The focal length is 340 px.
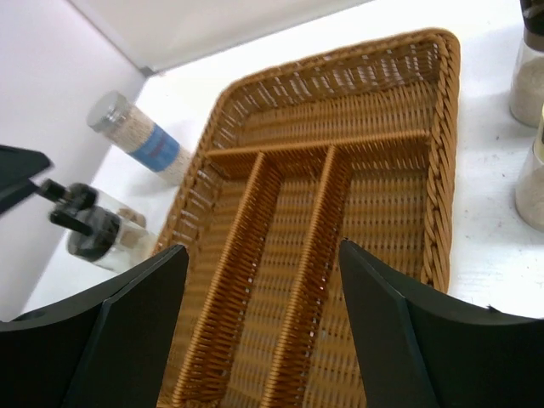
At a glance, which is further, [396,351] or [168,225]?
[168,225]

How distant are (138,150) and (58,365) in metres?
0.427

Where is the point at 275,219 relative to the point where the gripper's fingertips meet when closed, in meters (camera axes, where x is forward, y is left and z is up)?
(0.225, -0.008, 0.005)

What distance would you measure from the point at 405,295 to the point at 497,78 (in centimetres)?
34.1

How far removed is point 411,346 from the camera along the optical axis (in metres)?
0.072

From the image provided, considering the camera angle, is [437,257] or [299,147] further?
[299,147]

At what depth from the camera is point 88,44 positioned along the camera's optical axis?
2.413ft

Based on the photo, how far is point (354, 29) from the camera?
0.475 meters

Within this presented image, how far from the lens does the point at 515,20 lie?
13.68 inches

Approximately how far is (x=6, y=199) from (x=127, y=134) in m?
0.185

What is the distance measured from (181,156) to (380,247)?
0.322 meters

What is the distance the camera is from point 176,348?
36.0cm

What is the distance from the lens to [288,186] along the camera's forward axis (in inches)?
15.27

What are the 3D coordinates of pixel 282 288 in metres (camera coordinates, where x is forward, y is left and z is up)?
(0.330, -0.009, -0.080)

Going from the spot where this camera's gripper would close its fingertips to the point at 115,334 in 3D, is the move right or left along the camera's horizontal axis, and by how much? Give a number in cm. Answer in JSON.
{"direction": "left", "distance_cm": 3.4}

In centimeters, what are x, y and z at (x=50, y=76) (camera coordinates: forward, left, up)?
(67.2, 45.4, 26.5)

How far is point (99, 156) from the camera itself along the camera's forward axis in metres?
0.759

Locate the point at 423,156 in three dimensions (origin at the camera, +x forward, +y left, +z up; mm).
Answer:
(296, -134, 45)

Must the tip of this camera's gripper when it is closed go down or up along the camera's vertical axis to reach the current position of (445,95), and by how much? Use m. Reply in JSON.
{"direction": "up", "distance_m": 0.113}

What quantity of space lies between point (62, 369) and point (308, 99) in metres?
0.415

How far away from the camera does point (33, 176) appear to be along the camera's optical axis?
0.764 ft

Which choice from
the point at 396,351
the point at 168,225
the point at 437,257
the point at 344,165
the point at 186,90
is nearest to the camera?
the point at 396,351

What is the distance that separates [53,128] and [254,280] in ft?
1.944

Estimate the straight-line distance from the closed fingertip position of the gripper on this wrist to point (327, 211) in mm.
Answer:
163

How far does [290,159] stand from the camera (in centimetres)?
35.8

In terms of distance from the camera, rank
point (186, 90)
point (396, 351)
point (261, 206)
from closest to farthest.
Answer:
point (396, 351), point (261, 206), point (186, 90)

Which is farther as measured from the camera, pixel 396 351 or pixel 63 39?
pixel 63 39
